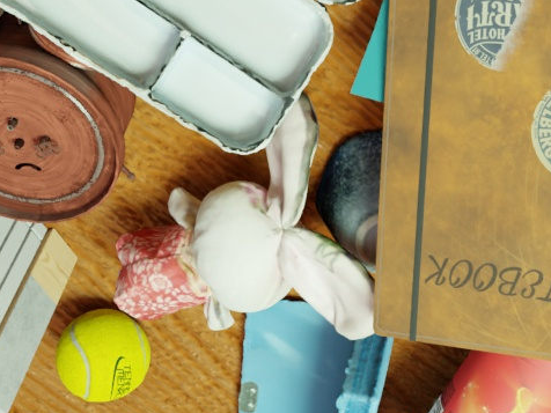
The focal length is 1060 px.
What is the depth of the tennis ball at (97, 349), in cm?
76.3
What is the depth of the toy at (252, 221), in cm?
67.2
